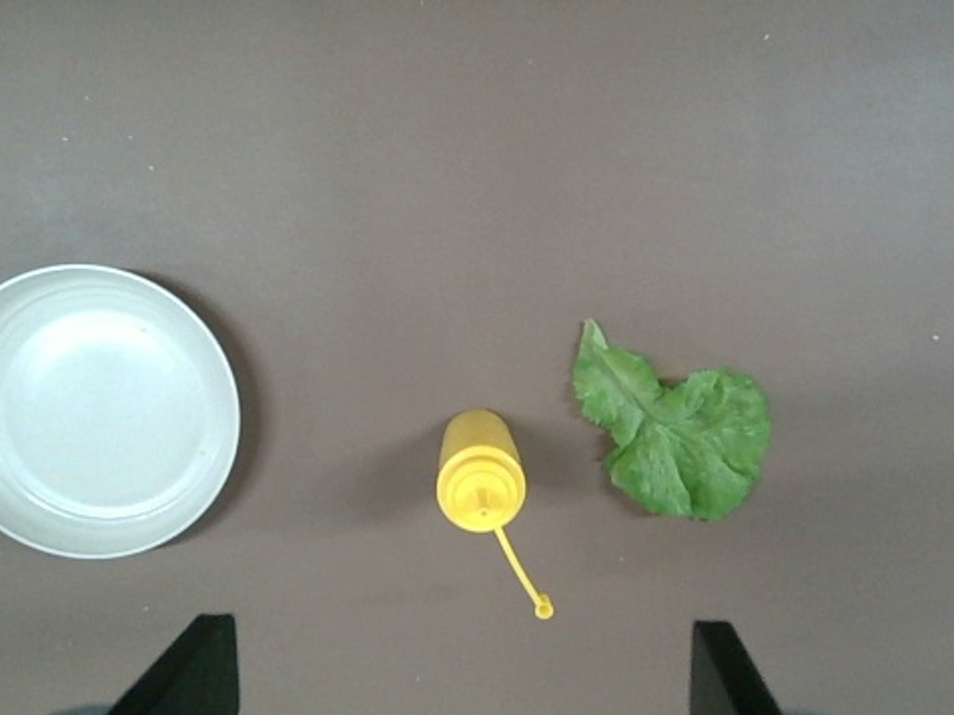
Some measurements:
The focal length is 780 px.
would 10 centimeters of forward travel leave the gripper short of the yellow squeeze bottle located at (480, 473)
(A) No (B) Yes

B

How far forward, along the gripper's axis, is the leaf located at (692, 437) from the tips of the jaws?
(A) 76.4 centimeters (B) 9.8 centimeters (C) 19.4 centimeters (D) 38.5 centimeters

D

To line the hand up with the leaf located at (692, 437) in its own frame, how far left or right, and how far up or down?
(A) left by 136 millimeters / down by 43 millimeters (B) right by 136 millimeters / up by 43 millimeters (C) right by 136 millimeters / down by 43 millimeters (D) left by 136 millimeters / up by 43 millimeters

C

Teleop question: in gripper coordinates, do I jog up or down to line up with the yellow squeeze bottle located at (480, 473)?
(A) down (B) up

A

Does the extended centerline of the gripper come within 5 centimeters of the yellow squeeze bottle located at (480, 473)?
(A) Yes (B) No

A

